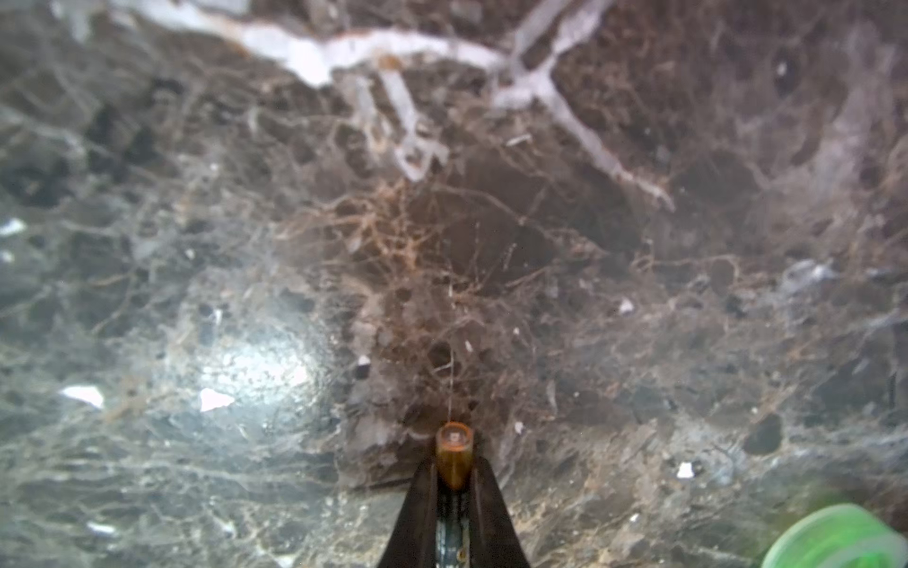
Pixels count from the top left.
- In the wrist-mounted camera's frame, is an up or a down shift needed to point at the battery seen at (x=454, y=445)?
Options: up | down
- up
